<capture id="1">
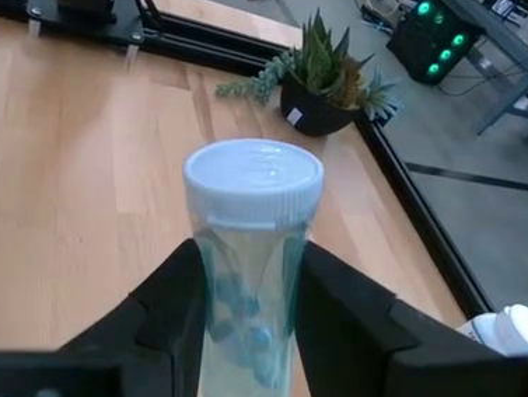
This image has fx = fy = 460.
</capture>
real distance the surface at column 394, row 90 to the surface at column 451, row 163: 95.6 inches.
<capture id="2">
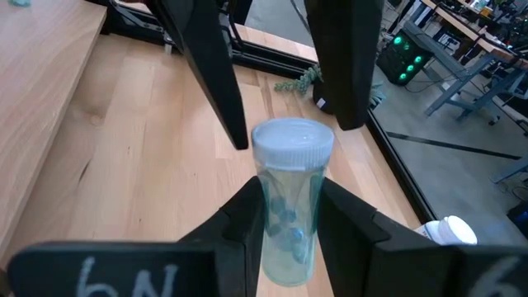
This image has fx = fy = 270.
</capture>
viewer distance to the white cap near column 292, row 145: 3.2 inches.
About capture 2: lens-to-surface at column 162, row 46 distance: 19.2 inches.
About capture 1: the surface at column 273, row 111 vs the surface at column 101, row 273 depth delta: 10.1 inches.
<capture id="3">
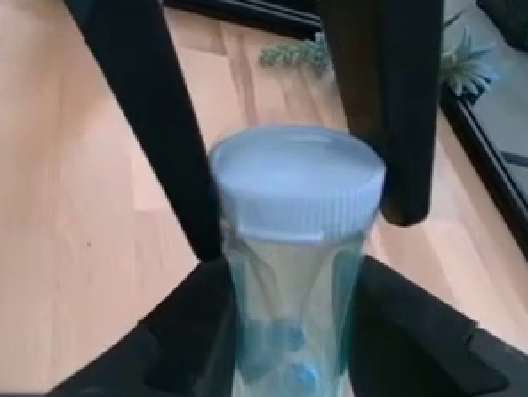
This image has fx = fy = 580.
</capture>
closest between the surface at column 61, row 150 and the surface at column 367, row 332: The surface at column 367, row 332.
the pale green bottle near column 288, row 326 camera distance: 3.6 inches.
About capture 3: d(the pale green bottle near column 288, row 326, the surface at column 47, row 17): 17.0 inches.
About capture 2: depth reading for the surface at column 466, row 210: 81.4 inches.
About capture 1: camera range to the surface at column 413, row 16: 133.8 inches.
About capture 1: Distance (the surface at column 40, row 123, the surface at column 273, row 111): 11.2 inches.
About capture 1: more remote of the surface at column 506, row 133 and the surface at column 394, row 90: The surface at column 506, row 133.
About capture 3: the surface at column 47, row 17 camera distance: 17.7 inches.
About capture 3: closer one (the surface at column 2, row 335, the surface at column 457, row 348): The surface at column 457, row 348.
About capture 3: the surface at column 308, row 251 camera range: 3.3 inches.
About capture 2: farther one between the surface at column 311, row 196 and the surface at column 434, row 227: The surface at column 434, row 227.
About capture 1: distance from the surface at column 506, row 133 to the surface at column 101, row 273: 147.7 inches.
